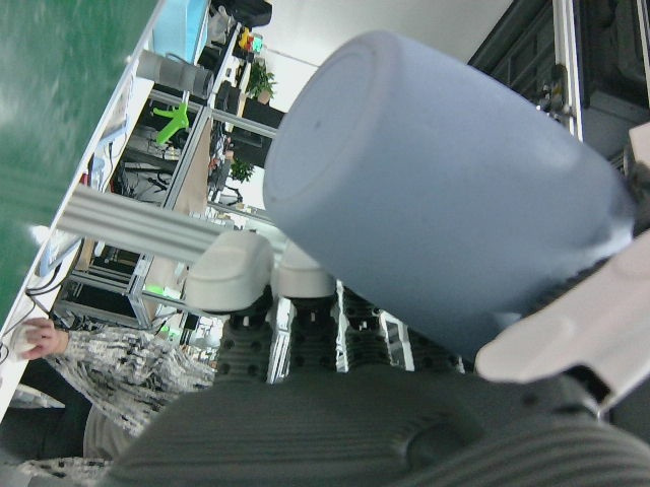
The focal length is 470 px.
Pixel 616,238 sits 4.9 inches from the camera.
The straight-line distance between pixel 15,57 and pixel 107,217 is 15.0 inches.
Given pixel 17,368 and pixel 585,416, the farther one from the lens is pixel 17,368.
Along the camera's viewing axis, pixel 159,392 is 51.3 inches out.
